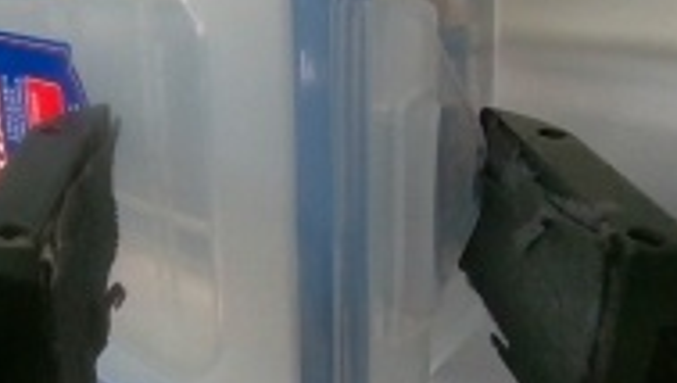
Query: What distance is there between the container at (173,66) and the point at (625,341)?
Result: About 52 millimetres.
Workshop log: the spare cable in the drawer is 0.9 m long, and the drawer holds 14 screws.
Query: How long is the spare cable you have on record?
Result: The spare cable is 0.9 m long.
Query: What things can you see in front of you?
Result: Clear plastic container, blue and red printed item, gripper fingers
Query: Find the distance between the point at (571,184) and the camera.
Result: Around 84 millimetres.
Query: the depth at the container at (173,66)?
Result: Around 84 millimetres.
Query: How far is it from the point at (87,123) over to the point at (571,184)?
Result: Straight line: 54 millimetres.
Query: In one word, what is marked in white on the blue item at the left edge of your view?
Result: Text
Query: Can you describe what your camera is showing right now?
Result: My two dark, worn gripper fingers are on either side of clear plastic with a blue vertical band, with a blue and red printed item at the left edge.
